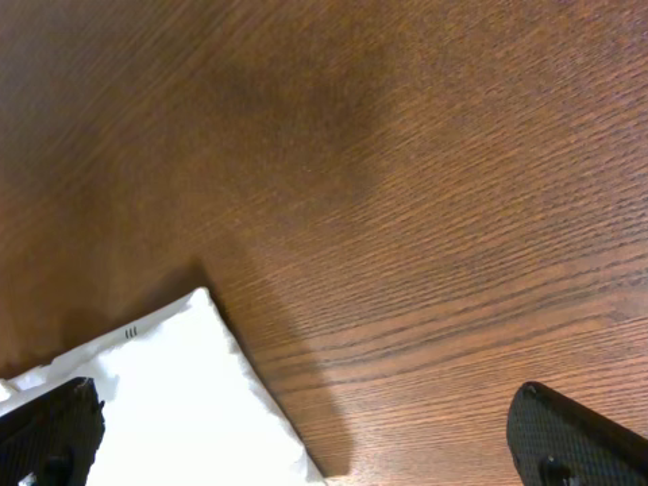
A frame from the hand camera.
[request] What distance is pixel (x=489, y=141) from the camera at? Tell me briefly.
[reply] Its depth is about 0.168 metres.
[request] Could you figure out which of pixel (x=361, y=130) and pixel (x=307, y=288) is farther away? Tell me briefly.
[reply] That's pixel (x=307, y=288).
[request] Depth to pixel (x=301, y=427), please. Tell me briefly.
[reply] Approximately 0.250 metres.
